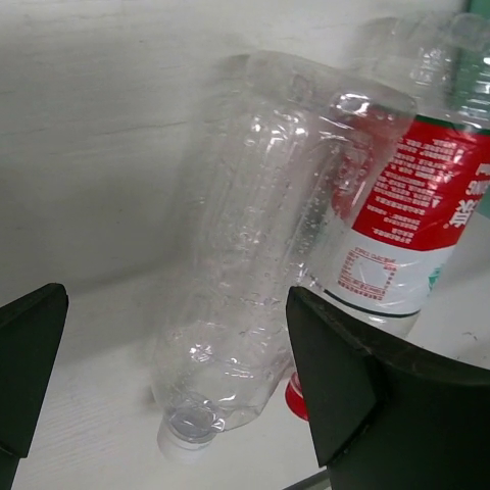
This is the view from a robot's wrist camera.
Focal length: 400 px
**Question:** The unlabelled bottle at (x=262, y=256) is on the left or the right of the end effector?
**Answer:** right

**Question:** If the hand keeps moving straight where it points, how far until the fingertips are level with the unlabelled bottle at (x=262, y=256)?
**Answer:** 6 centimetres

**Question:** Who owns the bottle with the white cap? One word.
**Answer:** Unknown

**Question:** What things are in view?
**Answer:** A clear plastic bottle with a white cap, a bottle with a red and white label, part of a green object, and black gripper fingers on a pale surface.

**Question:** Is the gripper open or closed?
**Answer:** It is open.

